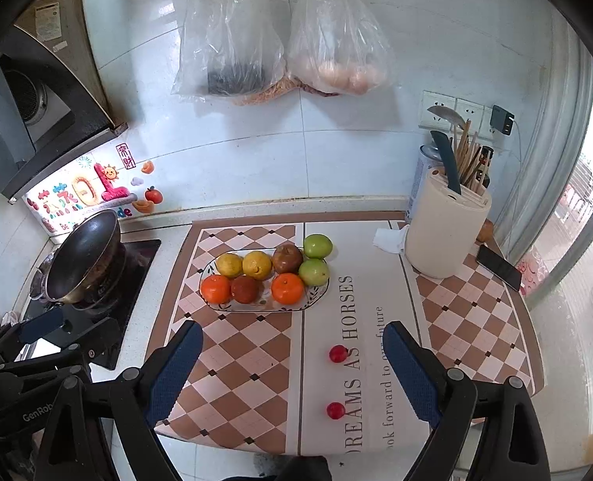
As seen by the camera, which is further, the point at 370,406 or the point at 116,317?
the point at 116,317

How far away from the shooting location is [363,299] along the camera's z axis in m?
0.466

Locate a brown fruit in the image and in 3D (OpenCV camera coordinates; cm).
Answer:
(288, 259), at (-1.6, 3.7, 47.6)

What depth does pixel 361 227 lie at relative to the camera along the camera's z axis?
60.7 cm

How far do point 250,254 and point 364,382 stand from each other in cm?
32.9

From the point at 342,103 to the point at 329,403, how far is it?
0.570 m

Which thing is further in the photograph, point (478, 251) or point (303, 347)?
point (478, 251)

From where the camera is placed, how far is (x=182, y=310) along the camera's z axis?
18.91 inches

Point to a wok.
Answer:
(84, 257)

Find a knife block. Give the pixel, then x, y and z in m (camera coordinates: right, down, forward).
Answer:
[446,233], at (0.283, -0.017, 0.396)

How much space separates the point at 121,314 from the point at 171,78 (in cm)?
56.8

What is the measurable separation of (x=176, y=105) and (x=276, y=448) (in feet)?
2.293

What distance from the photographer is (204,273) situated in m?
0.513

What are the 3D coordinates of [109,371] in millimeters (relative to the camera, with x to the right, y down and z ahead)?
(-430, 292, 369)

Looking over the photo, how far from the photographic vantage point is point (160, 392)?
0.064 metres

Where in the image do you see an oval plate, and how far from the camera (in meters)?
(314,296), 0.460 meters

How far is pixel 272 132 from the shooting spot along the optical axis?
0.499 m

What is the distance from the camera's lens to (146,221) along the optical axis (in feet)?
2.209

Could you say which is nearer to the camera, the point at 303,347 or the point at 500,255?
the point at 303,347

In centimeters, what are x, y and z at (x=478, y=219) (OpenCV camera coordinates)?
(33.5, -4.5, 35.3)

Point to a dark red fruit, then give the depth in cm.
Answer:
[246,289], 44.6 cm

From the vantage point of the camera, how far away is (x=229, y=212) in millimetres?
658
